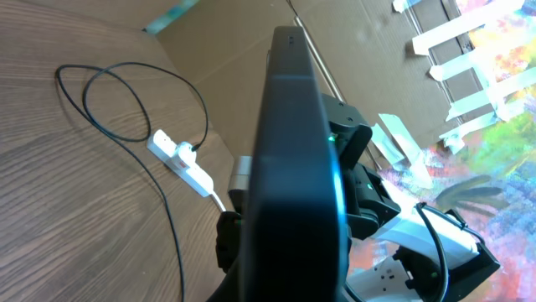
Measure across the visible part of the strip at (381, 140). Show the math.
Real size ≈ 15.4 cm
Endpoints: (371, 128), (397, 161)
Size in the image = √((397 − 371)² + (161 − 128)²) = 42 px
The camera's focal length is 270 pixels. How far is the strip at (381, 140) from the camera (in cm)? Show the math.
Distance = focal length × real size / size in the image = 270 × 15.4 / 42 = 99.0 cm
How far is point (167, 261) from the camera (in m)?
0.496
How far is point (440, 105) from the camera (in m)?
0.890
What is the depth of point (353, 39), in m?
0.862
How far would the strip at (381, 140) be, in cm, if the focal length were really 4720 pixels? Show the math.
Distance = focal length × real size / size in the image = 4720 × 15.4 / 42 = 1730.7 cm
